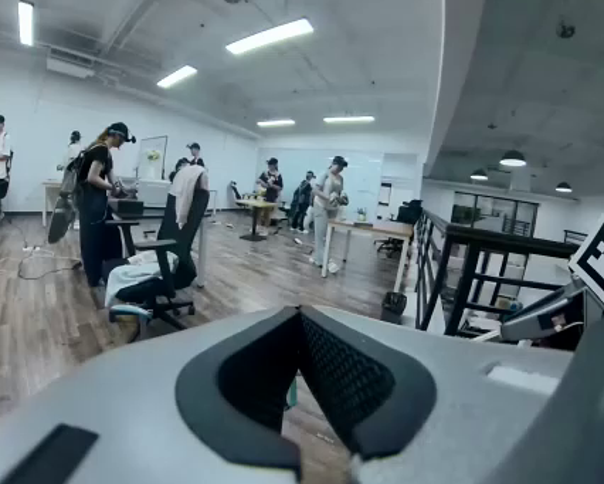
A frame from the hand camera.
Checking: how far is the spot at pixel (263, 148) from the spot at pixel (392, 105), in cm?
420.4 cm.
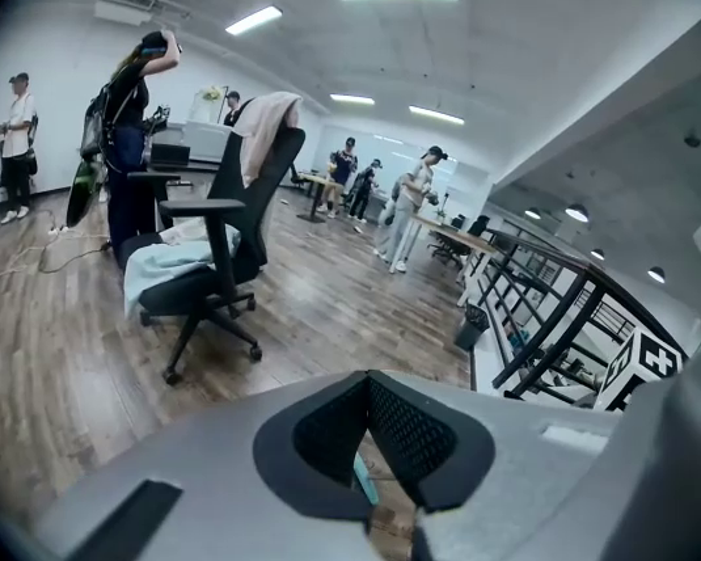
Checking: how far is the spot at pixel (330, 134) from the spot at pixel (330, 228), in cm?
410.0 cm.
